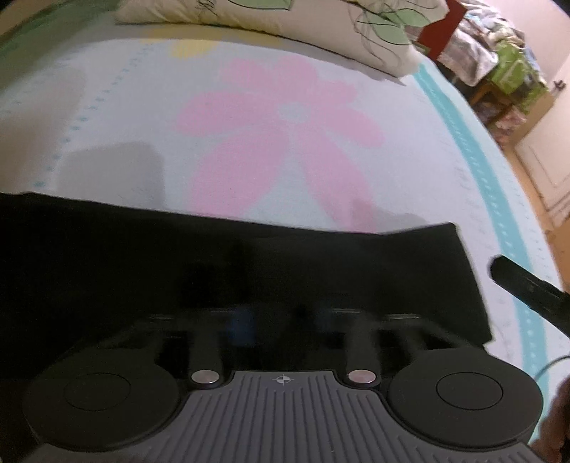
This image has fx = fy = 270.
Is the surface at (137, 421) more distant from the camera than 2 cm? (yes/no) Yes.
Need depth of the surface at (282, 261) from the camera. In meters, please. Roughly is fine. Around 0.16 m.
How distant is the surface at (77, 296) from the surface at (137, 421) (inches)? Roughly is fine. Around 5 in.
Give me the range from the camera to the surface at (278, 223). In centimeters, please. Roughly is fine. Around 20 cm.
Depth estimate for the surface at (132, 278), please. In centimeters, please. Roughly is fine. Around 14 cm.
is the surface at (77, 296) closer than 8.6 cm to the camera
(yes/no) No.
